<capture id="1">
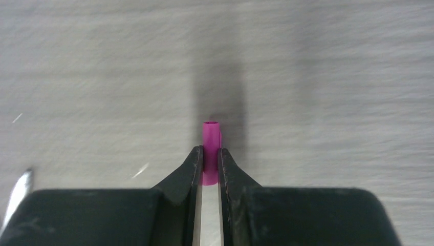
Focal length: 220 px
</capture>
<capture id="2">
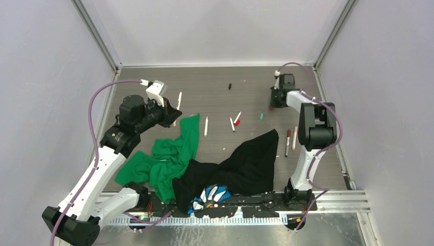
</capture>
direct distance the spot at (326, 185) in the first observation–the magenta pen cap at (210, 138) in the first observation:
9.1 cm.
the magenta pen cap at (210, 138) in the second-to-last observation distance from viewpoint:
13.8 cm.
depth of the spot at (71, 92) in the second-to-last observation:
15.6 cm.
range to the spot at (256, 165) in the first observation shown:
15.7 cm.
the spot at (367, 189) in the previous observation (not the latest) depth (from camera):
15.3 cm.
